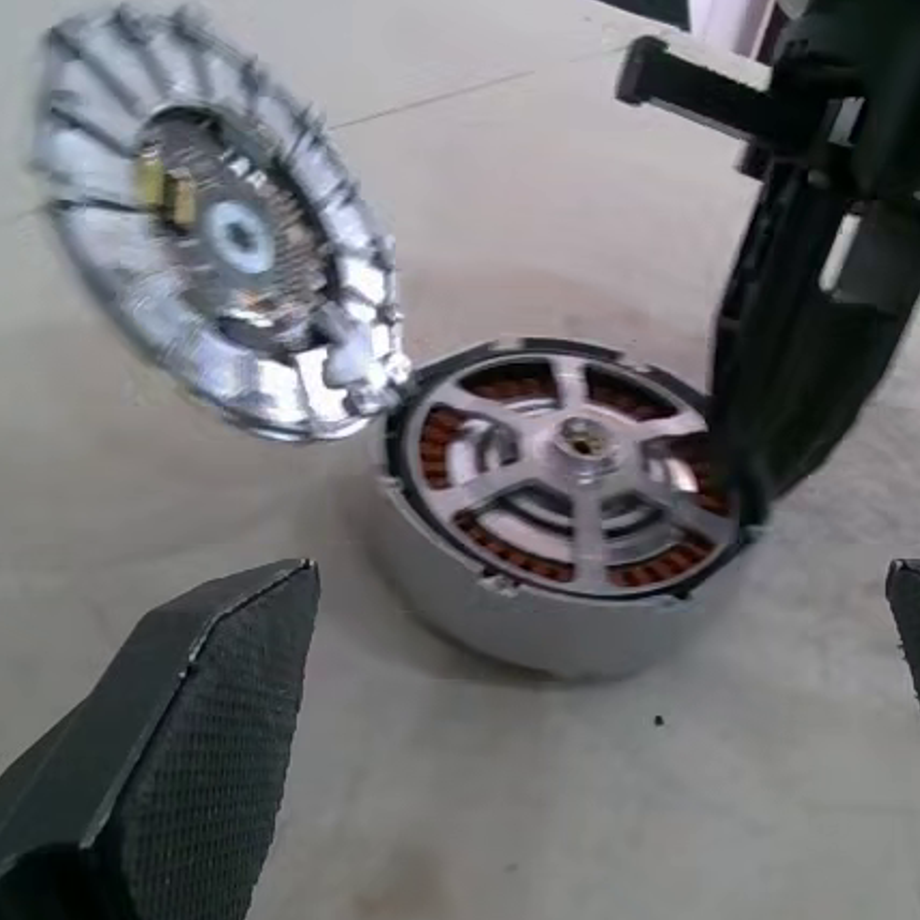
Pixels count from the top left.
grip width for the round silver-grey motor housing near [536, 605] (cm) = 8.9
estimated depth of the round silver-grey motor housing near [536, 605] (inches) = 7.1
